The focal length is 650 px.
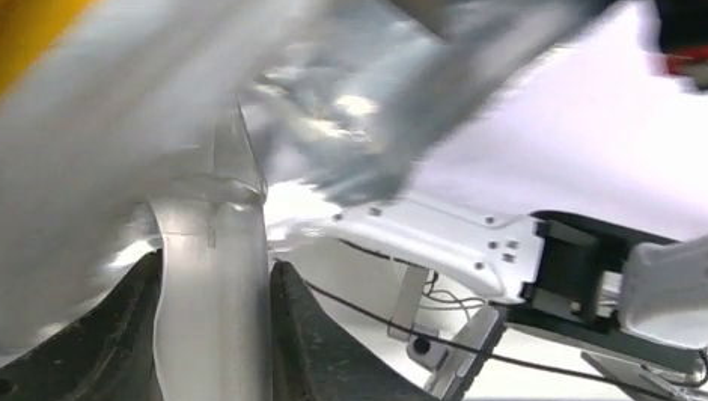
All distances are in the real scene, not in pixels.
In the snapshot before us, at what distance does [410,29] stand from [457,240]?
1.067ft

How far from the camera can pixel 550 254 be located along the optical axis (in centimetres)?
50.1

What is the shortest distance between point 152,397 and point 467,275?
1.317ft

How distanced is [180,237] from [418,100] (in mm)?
85

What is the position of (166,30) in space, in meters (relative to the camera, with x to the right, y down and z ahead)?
(-0.033, -0.030, 0.110)

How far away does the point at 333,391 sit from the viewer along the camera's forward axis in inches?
3.03

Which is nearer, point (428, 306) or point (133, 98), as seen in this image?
point (133, 98)

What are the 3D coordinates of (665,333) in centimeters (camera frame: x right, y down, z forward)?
(20.2, 8.8, 46.5)

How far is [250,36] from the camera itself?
0.12 meters

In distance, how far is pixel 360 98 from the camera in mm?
181

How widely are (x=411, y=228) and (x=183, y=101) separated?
14.47 inches

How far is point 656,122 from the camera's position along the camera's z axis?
0.71 metres

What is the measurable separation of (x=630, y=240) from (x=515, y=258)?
0.08 metres

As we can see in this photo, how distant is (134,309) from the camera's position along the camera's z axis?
0.338ft

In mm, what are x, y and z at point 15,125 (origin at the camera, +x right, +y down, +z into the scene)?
(-64, -14, 115)

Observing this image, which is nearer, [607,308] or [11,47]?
[11,47]

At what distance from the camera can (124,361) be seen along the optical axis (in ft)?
0.27

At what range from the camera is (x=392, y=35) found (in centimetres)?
17.3

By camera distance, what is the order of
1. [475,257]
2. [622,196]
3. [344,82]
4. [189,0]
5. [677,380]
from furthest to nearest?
[622,196]
[677,380]
[475,257]
[344,82]
[189,0]

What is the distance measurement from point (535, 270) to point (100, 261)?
0.40 m

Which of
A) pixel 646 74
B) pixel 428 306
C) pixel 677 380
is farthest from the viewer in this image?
pixel 428 306

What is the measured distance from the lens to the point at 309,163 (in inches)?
7.34

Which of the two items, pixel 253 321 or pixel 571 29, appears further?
pixel 571 29
